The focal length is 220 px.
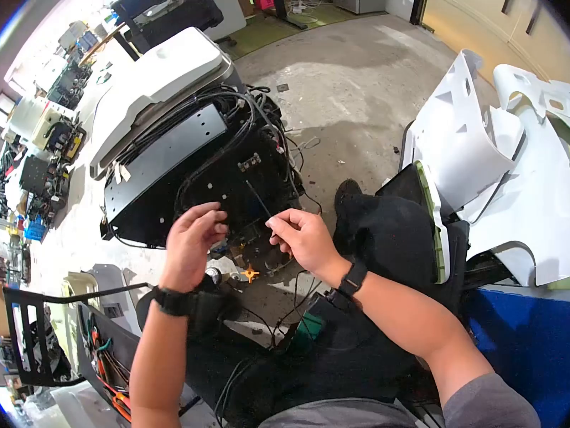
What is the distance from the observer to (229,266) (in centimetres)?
87.2

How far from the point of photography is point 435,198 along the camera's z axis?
499mm

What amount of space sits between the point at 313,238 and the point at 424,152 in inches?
23.16

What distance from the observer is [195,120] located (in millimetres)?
313

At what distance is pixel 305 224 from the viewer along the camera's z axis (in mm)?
309

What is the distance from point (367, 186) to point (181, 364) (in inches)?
33.46

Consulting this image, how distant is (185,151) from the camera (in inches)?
11.75

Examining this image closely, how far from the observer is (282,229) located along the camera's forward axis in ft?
1.02

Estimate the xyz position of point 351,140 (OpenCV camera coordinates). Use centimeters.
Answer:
(29.7, -33.3, 92.8)

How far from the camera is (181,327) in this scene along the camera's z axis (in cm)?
25.6

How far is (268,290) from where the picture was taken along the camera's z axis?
801 millimetres

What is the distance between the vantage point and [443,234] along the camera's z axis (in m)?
0.47

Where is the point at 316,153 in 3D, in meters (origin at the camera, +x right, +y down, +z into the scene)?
(0.140, -0.271, 0.949)

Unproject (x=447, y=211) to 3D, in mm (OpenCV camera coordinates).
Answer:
(501, -16, 548)

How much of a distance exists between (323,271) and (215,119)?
0.28 m
